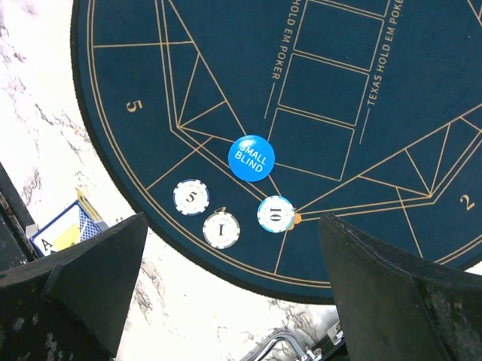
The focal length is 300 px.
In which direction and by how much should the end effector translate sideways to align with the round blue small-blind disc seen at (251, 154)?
1.6 cm to the right.
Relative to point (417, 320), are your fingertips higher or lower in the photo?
Higher.
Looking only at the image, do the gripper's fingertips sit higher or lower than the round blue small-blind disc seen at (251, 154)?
Lower.
